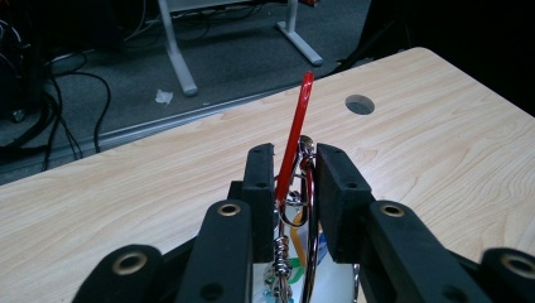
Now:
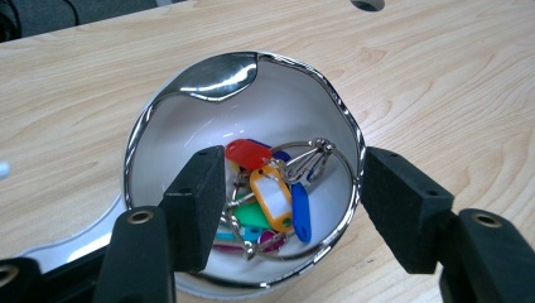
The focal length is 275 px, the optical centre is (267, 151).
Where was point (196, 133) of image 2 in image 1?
hidden
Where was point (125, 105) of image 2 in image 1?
[171, 210]
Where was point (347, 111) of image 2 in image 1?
hidden
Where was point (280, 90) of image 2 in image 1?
hidden
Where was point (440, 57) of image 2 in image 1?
[424, 153]
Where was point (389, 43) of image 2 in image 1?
[380, 143]
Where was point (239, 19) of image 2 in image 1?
[257, 128]
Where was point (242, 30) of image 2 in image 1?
[260, 138]
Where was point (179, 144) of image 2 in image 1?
hidden
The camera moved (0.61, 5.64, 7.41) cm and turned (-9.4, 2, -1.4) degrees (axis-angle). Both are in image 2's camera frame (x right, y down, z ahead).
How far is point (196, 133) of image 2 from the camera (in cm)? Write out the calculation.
In image 1: hidden, so can't triangulate
Estimated depth ≈ 19.2 cm
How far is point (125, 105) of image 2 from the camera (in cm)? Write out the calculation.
In image 1: (171, 210)
Lens distortion: small
Without the rotation = (171, 210) rotated by (9.4, -2, 1.4) degrees = (161, 162)
Disparity in y = 162 − 105 = 57 px
Pixels from centre = 162 − 151 = 11 px
Depth = (focal length × move down − pixels from centre × move ahead) ÷ disparity = (275 × 5.64 − 11 × 7.41) ÷ 57 = (1551 − 81.51) ÷ 57 = 1469.49 ÷ 57 = 25.8 cm
